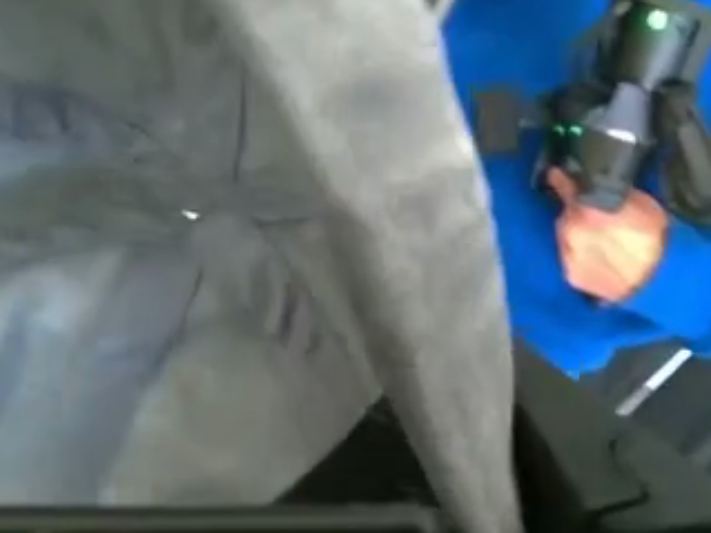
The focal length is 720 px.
- point (607,451) depth from viewpoint (millimetres): 67
- point (589,126) camera range (millimetres): 490
- camera-to-point (680,63) distance (millimetres): 465
- point (700,444) depth (millimetres): 2075
- point (206,525) distance from lens (millimetres): 36
- direct distance point (680,63)–point (482,485) (millimetres): 476
- point (482,485) z-depth (millimetres): 68
